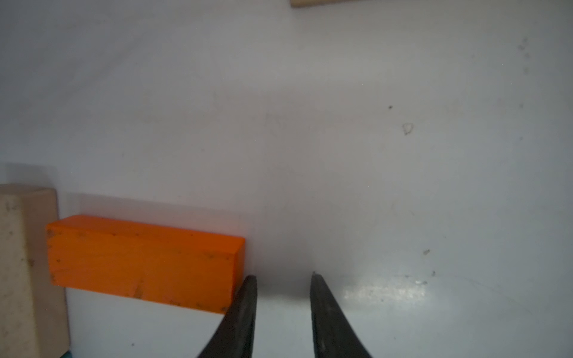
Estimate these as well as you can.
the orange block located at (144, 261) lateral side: left
